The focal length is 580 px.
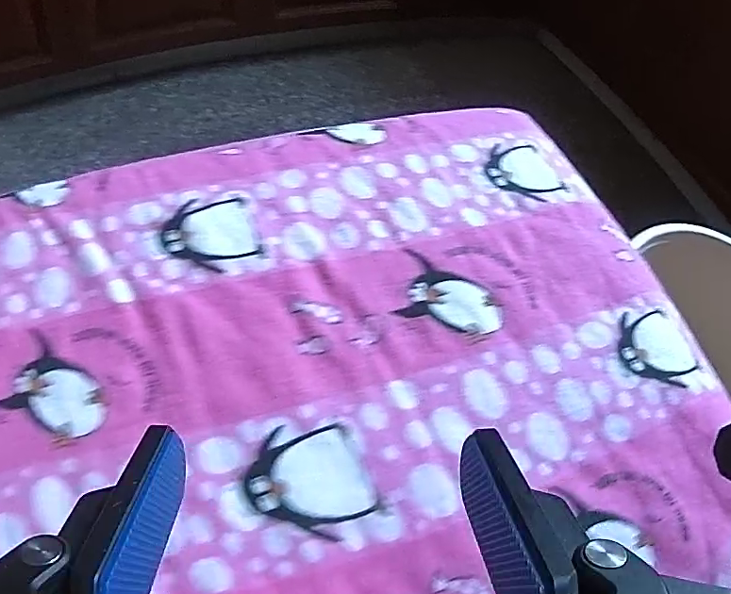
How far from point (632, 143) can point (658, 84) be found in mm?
170

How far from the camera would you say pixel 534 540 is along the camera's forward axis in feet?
0.269

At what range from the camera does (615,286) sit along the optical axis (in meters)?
0.304

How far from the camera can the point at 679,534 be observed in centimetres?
22.3

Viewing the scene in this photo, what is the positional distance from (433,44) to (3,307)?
1.376 m

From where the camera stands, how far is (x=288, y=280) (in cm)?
27.8

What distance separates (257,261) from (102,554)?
216mm

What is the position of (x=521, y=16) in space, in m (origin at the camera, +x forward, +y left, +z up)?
(1.442, -0.441, 0.773)

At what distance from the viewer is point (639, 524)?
0.227m

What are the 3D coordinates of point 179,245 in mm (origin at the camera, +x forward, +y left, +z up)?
(281, 93, 26)

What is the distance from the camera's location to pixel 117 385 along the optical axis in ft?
0.769

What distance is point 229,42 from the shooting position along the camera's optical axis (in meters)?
1.182

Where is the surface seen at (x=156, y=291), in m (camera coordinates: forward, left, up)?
(0.263, 0.099, 0.003)

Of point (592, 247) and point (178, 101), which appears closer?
point (592, 247)

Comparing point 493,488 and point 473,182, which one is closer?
point 493,488

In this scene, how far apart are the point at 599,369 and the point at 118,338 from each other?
231mm

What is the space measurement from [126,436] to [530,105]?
4.285ft

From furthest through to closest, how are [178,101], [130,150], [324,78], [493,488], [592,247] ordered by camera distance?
1. [324,78]
2. [178,101]
3. [130,150]
4. [592,247]
5. [493,488]

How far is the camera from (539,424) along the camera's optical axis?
253mm

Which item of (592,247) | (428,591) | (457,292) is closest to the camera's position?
(428,591)

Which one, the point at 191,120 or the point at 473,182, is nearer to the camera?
the point at 473,182

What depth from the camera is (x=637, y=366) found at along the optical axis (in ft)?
0.903

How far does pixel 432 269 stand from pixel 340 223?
0.054 m
